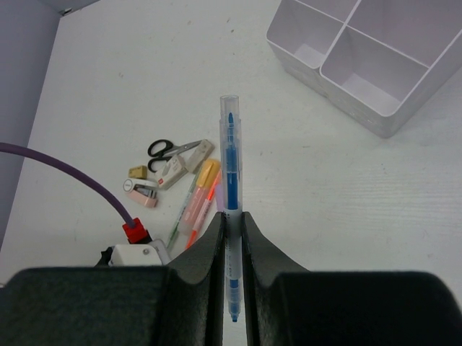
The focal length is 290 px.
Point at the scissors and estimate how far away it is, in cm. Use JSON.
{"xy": [170, 151], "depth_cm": 47.5}
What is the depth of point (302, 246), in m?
0.34
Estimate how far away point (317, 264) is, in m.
0.33
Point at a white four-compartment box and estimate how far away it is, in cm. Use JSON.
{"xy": [377, 57], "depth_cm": 28.8}
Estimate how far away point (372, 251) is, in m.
0.31
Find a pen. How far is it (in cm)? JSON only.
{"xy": [229, 122], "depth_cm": 11.8}
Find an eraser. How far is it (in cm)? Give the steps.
Pixel: (204, 149)
Edge pixels: (188, 171), (209, 142)
Apparent size = √((209 - 188)² + (171 - 142)²) = 36 px
Physical size ≈ 5.5 cm
Depth = focal length · physical size / apparent size = 290 · 5.5 / 36 = 44.3 cm
